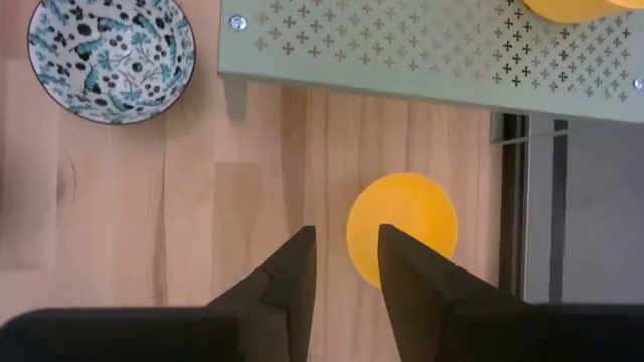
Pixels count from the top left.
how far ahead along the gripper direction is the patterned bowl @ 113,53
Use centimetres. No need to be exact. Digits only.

22

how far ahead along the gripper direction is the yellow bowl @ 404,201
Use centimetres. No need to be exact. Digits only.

24

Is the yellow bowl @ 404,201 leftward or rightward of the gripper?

right

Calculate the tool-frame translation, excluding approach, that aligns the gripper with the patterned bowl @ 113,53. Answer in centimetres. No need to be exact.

left 20 / up 6

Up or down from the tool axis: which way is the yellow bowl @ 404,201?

down

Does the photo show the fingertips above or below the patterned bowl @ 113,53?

below

